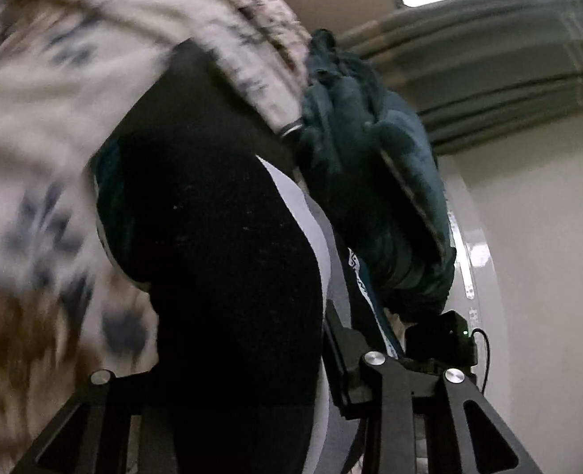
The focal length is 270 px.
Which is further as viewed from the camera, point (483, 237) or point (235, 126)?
point (483, 237)

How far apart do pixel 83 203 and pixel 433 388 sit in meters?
0.243

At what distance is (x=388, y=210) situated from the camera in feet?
1.727

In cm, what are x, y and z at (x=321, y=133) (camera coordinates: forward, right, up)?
(53.5, 6.4, 21.4)

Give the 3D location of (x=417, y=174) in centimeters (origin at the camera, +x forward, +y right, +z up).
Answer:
(51.1, 26.4, 12.9)

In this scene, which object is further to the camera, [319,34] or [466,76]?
[466,76]

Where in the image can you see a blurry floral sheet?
[6,155]

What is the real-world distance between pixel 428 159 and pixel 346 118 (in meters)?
0.223

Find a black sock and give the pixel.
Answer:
(224, 244)

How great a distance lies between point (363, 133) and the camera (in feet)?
1.661

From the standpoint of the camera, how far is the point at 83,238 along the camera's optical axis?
161mm

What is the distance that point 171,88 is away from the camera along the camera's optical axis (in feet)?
0.809

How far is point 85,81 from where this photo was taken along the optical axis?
0.171 m

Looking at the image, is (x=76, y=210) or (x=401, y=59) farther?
(x=401, y=59)

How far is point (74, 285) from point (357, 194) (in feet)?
1.580

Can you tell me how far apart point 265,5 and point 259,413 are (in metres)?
0.914

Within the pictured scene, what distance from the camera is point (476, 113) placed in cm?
110.8

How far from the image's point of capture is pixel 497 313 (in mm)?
775

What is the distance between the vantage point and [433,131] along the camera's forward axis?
1.273 meters
